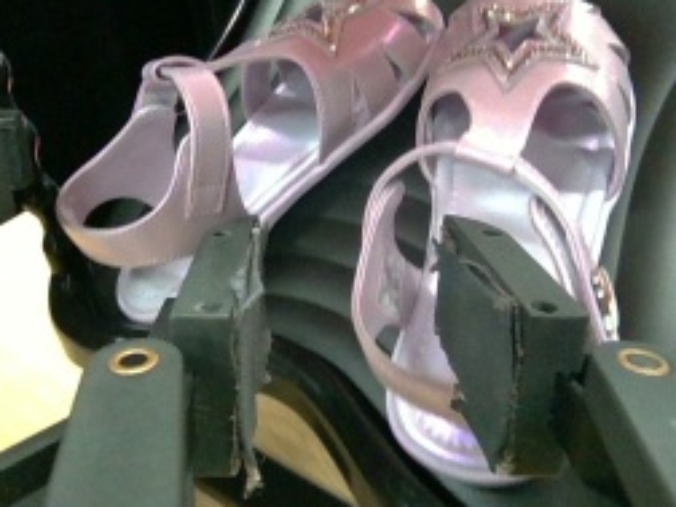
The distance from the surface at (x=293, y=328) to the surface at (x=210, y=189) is 59 millimeters.
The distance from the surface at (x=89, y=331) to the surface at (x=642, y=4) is 260 millimeters.
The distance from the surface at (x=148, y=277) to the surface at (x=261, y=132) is 80 millimeters.
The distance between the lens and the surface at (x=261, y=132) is 255 millimeters.
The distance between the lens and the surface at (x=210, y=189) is 196 millimeters.
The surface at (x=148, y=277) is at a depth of 233 millimeters.
